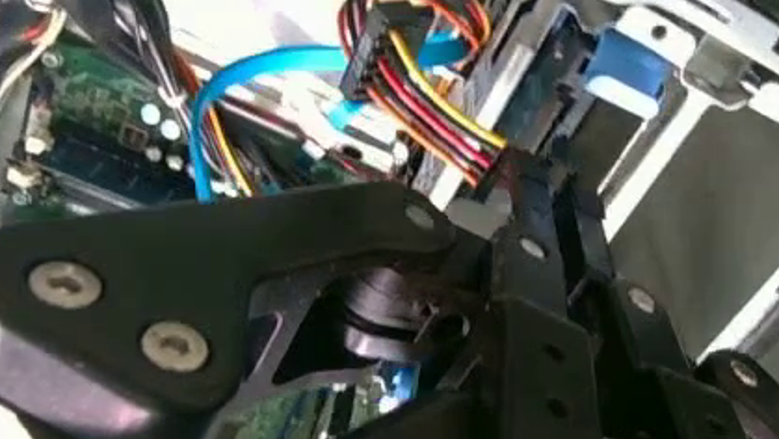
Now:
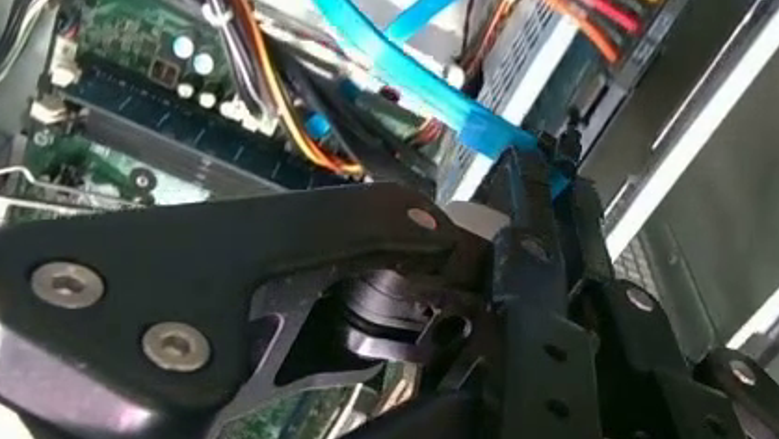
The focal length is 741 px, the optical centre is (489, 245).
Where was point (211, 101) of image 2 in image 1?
[178, 163]
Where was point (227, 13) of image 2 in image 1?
[181, 95]
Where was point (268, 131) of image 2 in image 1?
[232, 193]
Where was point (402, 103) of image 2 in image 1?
[364, 159]
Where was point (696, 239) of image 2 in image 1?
hidden
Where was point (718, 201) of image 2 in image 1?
[661, 262]
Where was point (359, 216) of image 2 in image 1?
on the gripper
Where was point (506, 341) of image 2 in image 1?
on the gripper
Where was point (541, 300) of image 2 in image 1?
on the gripper
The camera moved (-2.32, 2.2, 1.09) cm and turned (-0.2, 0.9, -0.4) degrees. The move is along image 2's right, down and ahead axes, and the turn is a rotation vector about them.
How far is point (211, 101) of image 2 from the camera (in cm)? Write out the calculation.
Match in image 1: (178, 163)
Lens distortion: small
Without the rotation = (178, 163) rotated by (0.2, -0.9, 0.4) degrees = (165, 158)
Disparity in y = 158 − 101 = 57 px
Pixels from centre = 158 − 245 = -87 px
Depth = (focal length × move down − pixels from centre × move ahead) / disparity = (741 × 2.2 − (-87) × 1.09) / 57 = (1630.2 − (-94.83)) / 57 = 1725.03 / 57 = 30.3 cm
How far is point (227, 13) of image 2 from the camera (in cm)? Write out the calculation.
Match in image 1: (181, 95)
Lens distortion: small
Without the rotation = (181, 95) rotated by (0.2, -0.9, 0.4) degrees = (168, 89)
Disparity in y = 89 − 13 = 76 px
Pixels from centre = 89 − 245 = -156 px
Depth = (focal length × move down − pixels from centre × move ahead) / disparity = (741 × 2.2 − (-156) × 1.09) / 76 = (1630.2 − (-170.04)) / 76 = 1800.24 / 76 = 23.7 cm
